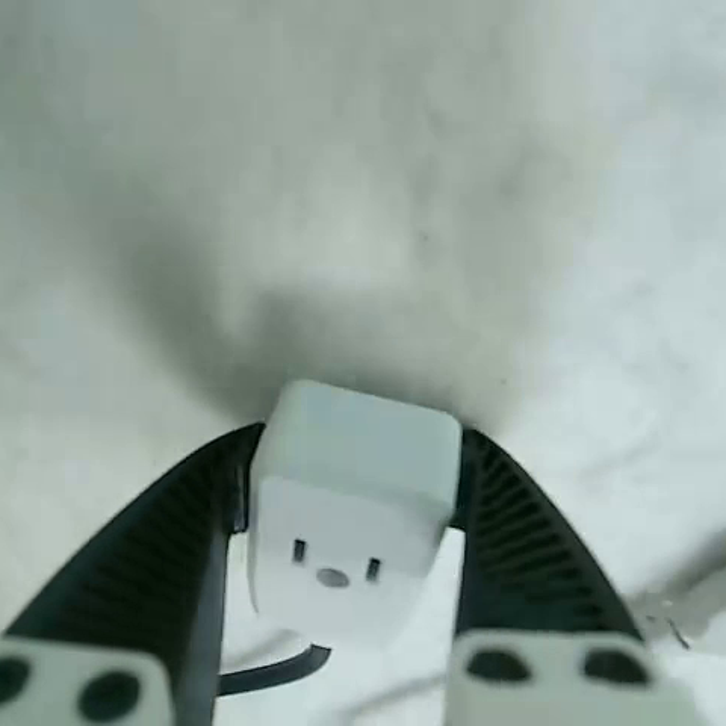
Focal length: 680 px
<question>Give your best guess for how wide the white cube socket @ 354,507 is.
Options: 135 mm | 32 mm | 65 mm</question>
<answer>32 mm</answer>
